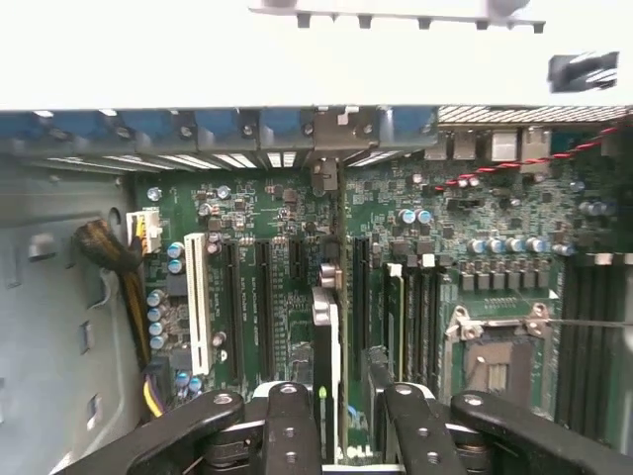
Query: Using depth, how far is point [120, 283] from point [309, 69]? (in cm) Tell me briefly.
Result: A straight line from point [120, 283] to point [309, 69] would be 18.6cm long.
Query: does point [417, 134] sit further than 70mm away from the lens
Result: Yes.
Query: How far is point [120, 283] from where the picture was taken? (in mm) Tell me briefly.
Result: Seen from the camera, point [120, 283] lies at a depth of 225mm.
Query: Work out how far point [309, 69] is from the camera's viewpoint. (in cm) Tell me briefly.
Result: In this image, the depth of point [309, 69] is roughly 9.1cm.
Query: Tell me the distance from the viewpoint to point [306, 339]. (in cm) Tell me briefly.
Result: Point [306, 339] has a depth from the camera of 25.5cm.
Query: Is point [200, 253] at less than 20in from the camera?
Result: Yes.
